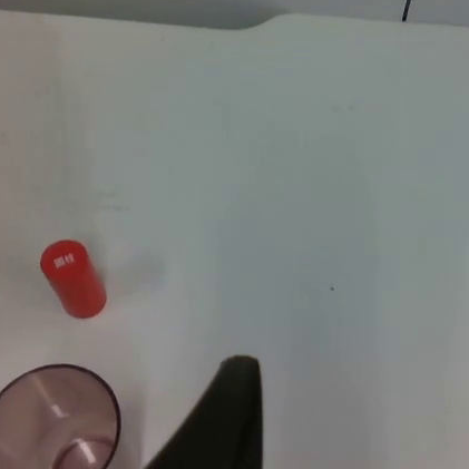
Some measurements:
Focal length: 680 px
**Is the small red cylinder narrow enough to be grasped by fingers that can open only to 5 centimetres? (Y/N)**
Y

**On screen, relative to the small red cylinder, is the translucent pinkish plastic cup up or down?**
down

